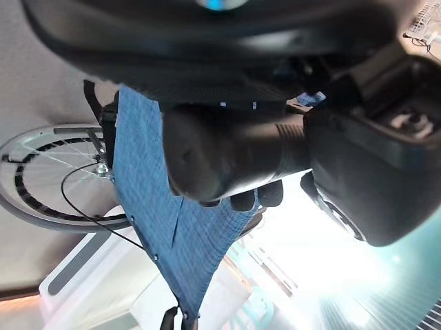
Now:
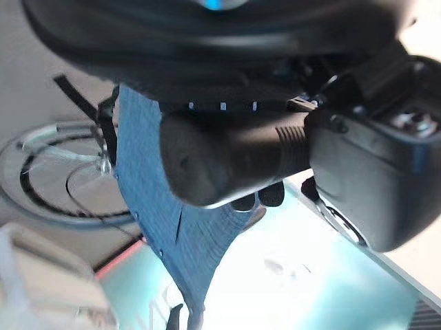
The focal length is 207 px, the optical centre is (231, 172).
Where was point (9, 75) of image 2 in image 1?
[8, 78]
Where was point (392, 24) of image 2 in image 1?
on the gripper
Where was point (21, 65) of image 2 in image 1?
[19, 68]
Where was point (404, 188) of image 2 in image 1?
on the gripper
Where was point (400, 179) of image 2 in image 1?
on the gripper
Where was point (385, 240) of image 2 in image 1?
on the gripper
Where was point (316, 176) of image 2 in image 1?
on the gripper
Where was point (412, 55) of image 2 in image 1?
on the gripper
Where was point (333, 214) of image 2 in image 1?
on the gripper
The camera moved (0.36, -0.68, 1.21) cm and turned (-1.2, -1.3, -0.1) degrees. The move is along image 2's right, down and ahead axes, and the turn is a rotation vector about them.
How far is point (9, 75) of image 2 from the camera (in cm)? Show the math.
Match in image 1: (8, 78)
Lens distortion: too large to triangulate
Estimated depth: about 53.4 cm
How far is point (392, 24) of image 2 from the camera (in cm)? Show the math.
Match in image 1: it moves with the camera, so can't triangulate
Estimated depth: about 4.5 cm
